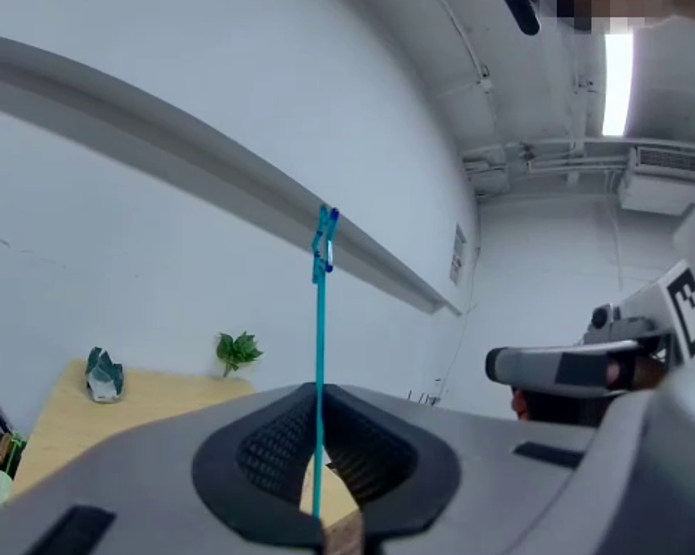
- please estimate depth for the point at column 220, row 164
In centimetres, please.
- Close to 63.9 cm.
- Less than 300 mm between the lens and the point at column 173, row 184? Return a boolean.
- False
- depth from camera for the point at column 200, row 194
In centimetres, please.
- 60.6 cm.
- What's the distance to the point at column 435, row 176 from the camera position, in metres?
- Roughly 1.642 m from the viewpoint.
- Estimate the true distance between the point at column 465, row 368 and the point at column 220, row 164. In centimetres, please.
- That's roughly 302.6 cm.
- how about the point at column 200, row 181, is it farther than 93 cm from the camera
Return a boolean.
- False
